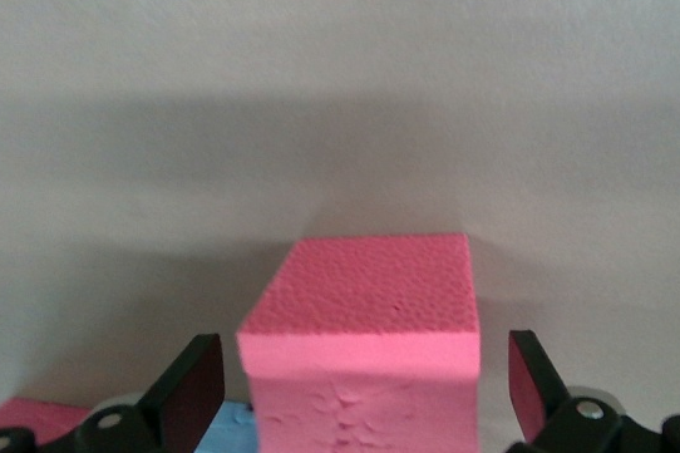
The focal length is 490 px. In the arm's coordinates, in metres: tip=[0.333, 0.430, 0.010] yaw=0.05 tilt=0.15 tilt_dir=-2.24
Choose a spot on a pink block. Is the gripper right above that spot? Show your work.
Pink block: at (360, 336)
Where the gripper would land: (366, 340)
Error right in the image ~ 0.006 m
Error up in the image ~ 0.030 m
Image right, in the arm's axes = (cos(yaw), sin(yaw)) = (cos(0.05), sin(0.05)) = (0.999, 0.050)
Image up, in the arm's axes = (-sin(yaw), cos(yaw)) = (-0.050, 0.999)
Move = error right * image right + error up * image up = 0.006 * (0.999, 0.050) + 0.030 * (-0.050, 0.999) = (0.004, 0.030) m
Goal = tip + move = (0.333, 0.430) + (0.004, 0.030) = (0.337, 0.460) m
Distance to move = sqrt(0.004**2 + 0.030**2) = 0.030 m
Lined up (within 0.02 m)? 0.030 >= 0.02, so no
